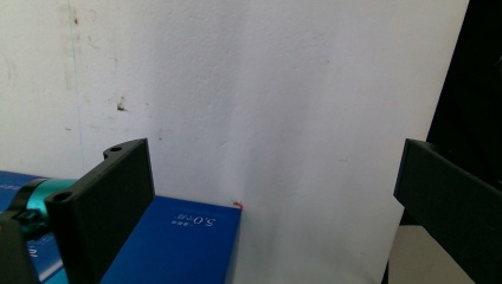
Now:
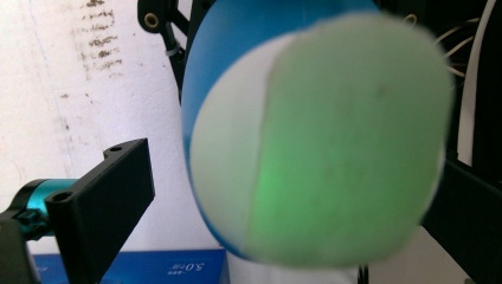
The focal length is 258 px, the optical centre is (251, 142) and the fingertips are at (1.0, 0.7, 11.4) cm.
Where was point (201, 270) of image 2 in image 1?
[212, 226]
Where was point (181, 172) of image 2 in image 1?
[206, 106]
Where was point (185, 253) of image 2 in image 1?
[193, 205]
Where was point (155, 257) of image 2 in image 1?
[157, 202]
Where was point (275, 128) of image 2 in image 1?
out of view
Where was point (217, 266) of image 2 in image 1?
[231, 226]
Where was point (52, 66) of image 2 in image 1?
out of view
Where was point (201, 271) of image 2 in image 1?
[212, 227]
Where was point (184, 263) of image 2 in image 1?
[191, 215]
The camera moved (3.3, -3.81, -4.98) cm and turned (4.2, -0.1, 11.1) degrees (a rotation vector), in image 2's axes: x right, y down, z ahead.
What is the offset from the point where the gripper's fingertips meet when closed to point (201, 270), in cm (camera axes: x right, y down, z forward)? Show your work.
In image 1: (212, 226)
Lens distortion: small
Corrected for the turn = (212, 226) rotated by (-4.2, 0.1, -11.1) degrees = (231, 253)
Shift in x = 231 - 201 = 30 px
Pixels from centre = 231 - 251 = -20 px
Depth = (focal length * move right - pixels from centre * move ahead) / shift = (258 * 3.3 - (-20) * (-4.98)) / 30 = (851.4 - 99.6) / 30 = 751.8 / 30 = 25.1 cm
Right of the camera = (x - centre x) * depth / focal length = (201 - 251) * 25.1 / 258 = -4.9 cm
Down from the camera = (y - centre y) * depth / focal length = (270 - 142) * 25.1 / 258 = 12.5 cm
From the fingertips = (right, down, depth) - fingertips = (-4.9, 12.5, 25.1) - (1.0, 0.7, 11.4) = (-5.9, 11.8, 13.7) cm
Is that point where the fingertips would close? no
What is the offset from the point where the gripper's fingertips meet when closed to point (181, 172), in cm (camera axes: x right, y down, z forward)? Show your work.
In image 1: (206, 106)
Lens distortion: small
Corrected for the turn = (206, 106) rotated by (-4.2, 0.1, -11.1) degrees = (203, 134)
Shift in y = 134 - 172 = -38 px
Pixels from centre = 134 - 142 = -8 px
Depth = (focal length * move down - pixels from centre * move ahead) / shift = (258 * (-3.81) - (-8) * (-4.98)) / (-38) = (-982.98 - 39.84) / (-38) = -1022.82 / (-38) = 26.9 cm
Right of the camera = (x - centre x) * depth / focal length = (181 - 251) * 26.9 / 258 = -7.3 cm
Down from the camera = (y - centre y) * depth / focal length = (172 - 142) * 26.9 / 258 = 3.1 cm
From the fingertips = (right, down, depth) - fingertips = (-7.3, 3.1, 26.9) - (1.0, 0.7, 11.4) = (-8.3, 2.4, 15.5) cm
Is that point where the fingertips would close? no
